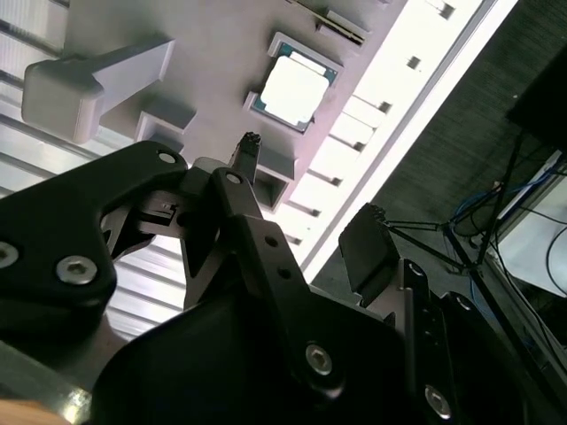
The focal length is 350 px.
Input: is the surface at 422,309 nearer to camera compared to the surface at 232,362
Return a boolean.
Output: false
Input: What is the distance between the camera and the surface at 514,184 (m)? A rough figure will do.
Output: approx. 1.21 metres
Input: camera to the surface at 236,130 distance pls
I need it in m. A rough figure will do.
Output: approx. 0.30 metres
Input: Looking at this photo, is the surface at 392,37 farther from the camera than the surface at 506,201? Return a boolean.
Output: false
